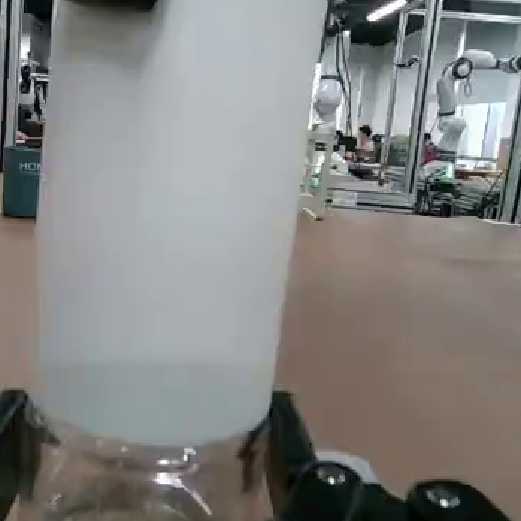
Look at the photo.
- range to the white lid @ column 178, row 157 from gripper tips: 7.7 cm
